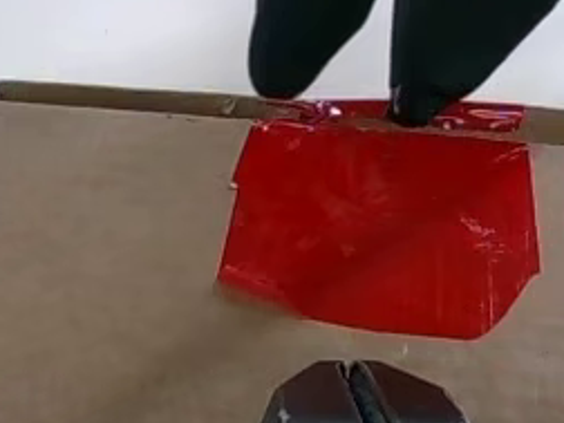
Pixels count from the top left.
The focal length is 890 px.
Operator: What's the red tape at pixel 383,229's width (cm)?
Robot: Approx. 4.3 cm.
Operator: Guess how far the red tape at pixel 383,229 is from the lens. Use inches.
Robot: Approx. 5.0 in.
